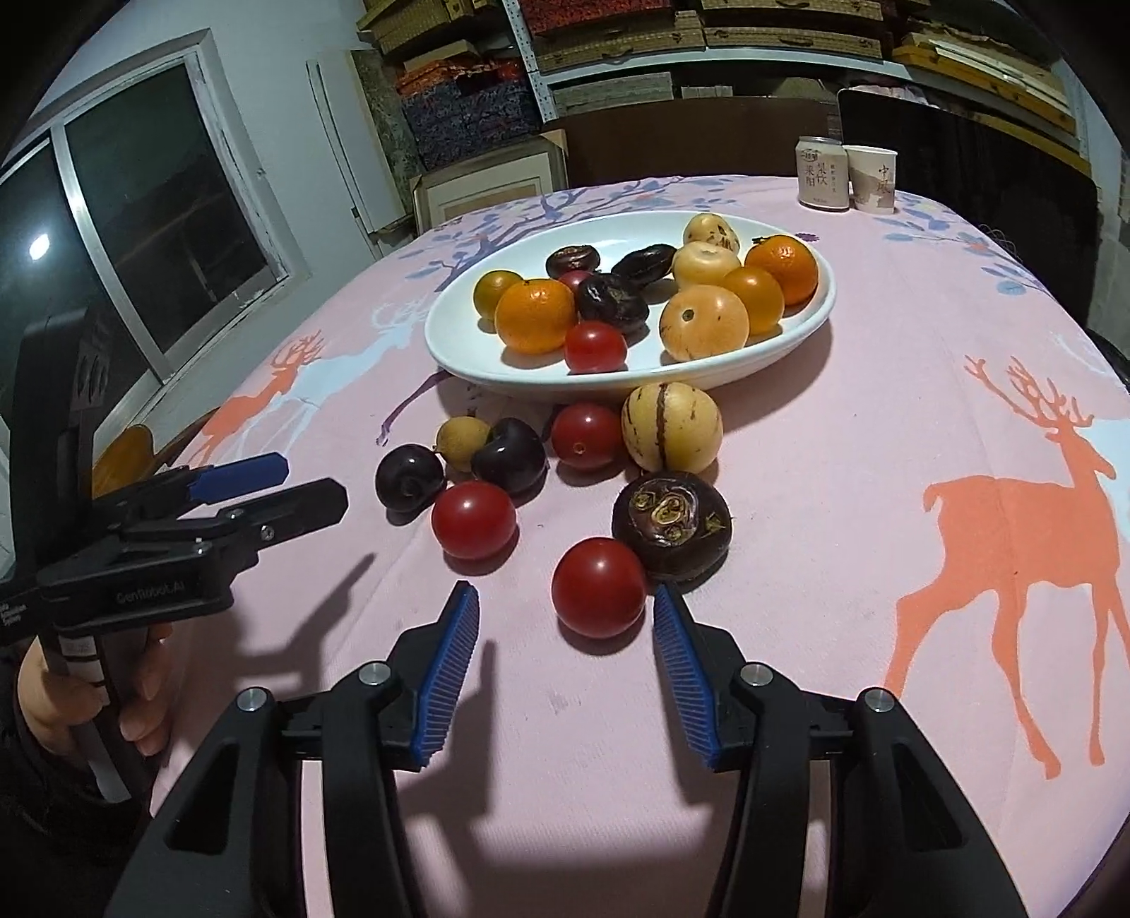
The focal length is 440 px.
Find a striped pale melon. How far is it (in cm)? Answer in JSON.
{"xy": [671, 427], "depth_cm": 14.6}
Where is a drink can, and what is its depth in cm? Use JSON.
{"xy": [823, 174], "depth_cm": 33.7}
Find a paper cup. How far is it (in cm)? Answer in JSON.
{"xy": [871, 179], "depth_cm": 31.6}
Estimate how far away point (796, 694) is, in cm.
6.7
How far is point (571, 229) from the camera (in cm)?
33.0
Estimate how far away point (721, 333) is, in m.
0.178
